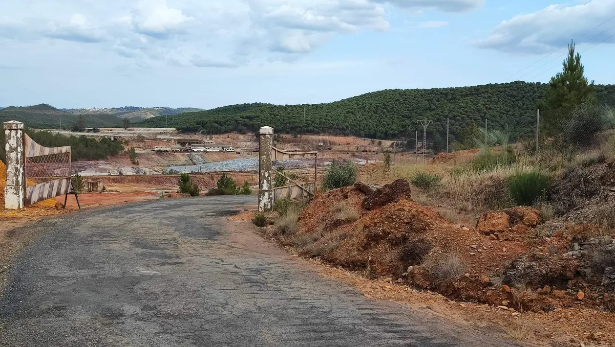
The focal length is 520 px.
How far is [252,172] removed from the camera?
151 feet

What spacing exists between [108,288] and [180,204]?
12.0 meters

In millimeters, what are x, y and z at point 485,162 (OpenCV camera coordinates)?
(6156, -372, 17920)

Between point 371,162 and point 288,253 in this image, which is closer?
point 288,253

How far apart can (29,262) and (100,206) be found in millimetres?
10707

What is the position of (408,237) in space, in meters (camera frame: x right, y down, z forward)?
(1.69, 1.07, 8.69)

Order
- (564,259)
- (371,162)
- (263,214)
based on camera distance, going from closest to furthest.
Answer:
1. (564,259)
2. (263,214)
3. (371,162)

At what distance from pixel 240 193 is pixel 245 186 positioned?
831mm

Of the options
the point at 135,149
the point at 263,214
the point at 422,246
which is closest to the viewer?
the point at 422,246

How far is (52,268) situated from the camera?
299 inches

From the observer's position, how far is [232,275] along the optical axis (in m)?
7.64

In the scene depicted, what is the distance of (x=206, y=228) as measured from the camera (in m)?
12.6

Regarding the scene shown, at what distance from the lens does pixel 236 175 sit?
138ft

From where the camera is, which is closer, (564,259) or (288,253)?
(564,259)

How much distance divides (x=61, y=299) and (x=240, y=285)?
7.19 ft

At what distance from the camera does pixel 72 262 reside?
809 cm

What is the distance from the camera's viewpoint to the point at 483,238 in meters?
8.40

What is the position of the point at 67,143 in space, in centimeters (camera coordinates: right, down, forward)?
(-2304, -286, 4985)

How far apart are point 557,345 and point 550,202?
6292 mm

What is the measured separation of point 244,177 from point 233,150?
29134mm

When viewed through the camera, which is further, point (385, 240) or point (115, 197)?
point (115, 197)

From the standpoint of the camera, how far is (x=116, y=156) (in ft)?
177

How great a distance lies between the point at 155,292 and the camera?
648cm
